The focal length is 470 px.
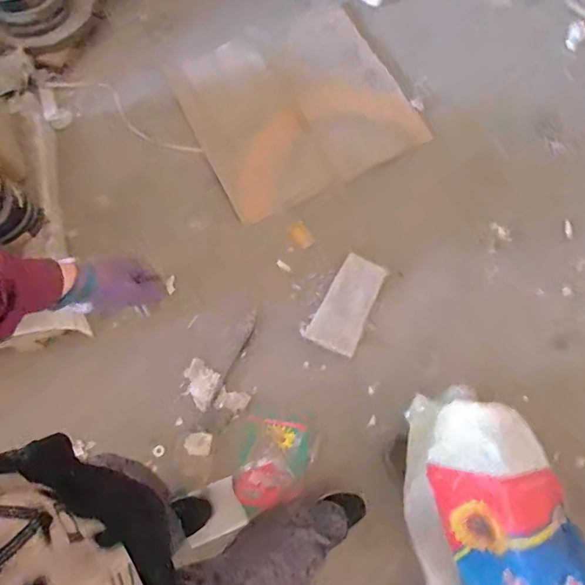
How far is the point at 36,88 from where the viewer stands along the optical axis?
1.72 metres

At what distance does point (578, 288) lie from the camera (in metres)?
1.44

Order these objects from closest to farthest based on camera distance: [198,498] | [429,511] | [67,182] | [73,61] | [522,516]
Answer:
[522,516] < [429,511] < [198,498] < [67,182] < [73,61]

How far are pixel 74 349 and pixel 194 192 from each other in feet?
2.06

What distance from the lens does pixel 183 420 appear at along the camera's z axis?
132.5 cm

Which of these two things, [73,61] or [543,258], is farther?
[73,61]

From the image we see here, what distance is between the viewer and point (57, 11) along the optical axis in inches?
68.25

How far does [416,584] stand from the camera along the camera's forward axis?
3.763 ft

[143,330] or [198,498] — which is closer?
[198,498]

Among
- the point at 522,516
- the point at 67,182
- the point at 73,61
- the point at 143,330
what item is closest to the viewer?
the point at 522,516

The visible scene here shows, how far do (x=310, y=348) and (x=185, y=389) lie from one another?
1.258 feet

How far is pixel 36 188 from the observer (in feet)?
5.05

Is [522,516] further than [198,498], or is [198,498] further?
[198,498]

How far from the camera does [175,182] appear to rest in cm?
159.4

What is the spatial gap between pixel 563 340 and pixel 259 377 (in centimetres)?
91.9

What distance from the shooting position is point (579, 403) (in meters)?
1.30

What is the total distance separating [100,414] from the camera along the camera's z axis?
134.3cm

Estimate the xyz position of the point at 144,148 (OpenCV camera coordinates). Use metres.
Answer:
(-0.511, -0.497, 1.612)

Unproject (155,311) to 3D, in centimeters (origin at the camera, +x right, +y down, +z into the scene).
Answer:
(-41.9, 5.8, 142.4)

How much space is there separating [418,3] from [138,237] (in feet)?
4.92

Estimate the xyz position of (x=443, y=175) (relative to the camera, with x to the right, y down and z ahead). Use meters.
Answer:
(0.523, -0.403, 1.612)

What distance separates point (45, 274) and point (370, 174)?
1324 mm

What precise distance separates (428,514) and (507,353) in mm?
580
